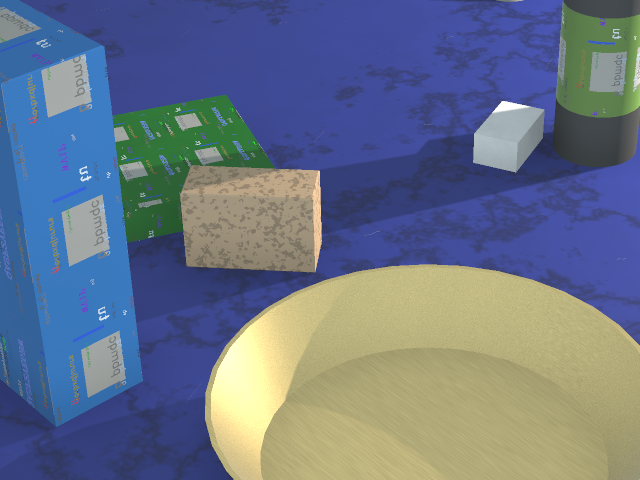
- How far back from the lens is the box at pixel (252,218)?
- 92.5cm from the camera.
- Which is nearer to the camera, would you say: the block at pixel (508,136) or point (170,16)?
- I'd say the block at pixel (508,136).
- What distance separates point (421,112) from the camera?
- 112.0cm or so.
- Compute the depth of point (556,26) in camera coordinates.
- Somewhere near 124.1cm.
- Distance, point (170,16) to the block at pixel (508,136)?
- ~37.6cm
